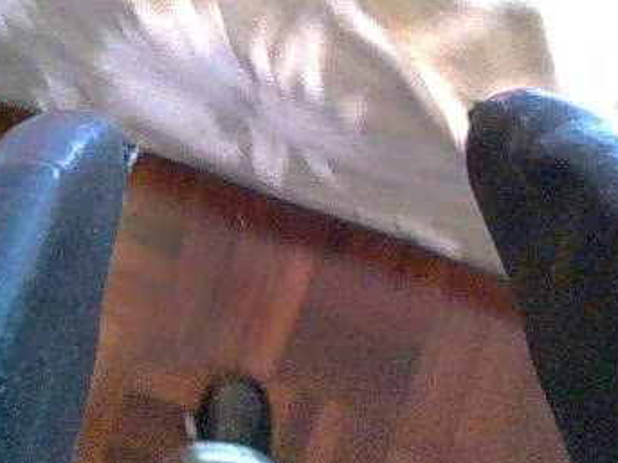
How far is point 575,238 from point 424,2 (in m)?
0.232

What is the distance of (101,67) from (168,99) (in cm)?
4.0

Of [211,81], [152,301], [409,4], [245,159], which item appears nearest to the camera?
[409,4]

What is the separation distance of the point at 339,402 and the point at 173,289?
0.629 feet

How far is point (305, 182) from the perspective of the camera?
1.542ft

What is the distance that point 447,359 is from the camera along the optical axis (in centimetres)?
70.4

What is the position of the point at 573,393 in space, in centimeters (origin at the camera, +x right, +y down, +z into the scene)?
(2.8, 1.7, 7.7)

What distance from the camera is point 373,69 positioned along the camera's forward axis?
306mm

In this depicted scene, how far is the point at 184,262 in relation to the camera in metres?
0.688

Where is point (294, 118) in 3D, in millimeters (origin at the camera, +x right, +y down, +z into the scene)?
(-8, -58, 369)

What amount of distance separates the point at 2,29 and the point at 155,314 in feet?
1.213

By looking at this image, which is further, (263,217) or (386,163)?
(263,217)

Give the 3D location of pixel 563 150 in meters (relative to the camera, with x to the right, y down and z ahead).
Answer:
(0.027, -0.009, 0.076)

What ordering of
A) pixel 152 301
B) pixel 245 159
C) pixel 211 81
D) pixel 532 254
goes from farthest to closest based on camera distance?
pixel 152 301 > pixel 245 159 > pixel 211 81 > pixel 532 254

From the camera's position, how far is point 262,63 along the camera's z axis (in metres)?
0.317

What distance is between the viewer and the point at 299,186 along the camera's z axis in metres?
0.479

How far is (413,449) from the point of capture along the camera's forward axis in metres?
0.707

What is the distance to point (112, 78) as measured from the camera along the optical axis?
1.281 feet

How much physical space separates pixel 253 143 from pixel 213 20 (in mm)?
131

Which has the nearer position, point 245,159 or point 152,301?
point 245,159

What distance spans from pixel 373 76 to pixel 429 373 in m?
0.452

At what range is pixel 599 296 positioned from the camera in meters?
0.070

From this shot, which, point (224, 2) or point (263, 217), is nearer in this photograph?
point (224, 2)
